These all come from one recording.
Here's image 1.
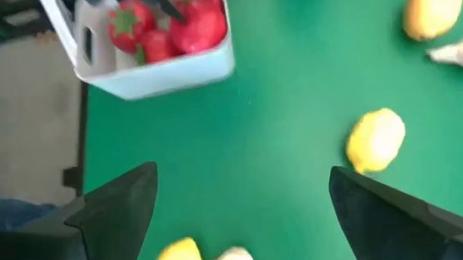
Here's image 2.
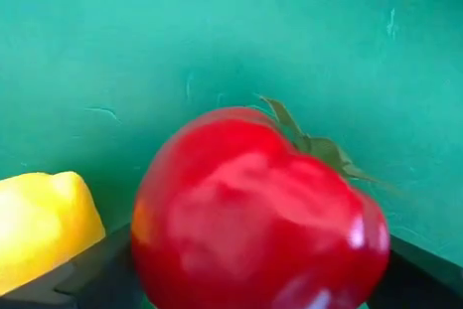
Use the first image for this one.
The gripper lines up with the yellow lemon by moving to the right.
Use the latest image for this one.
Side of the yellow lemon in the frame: left.
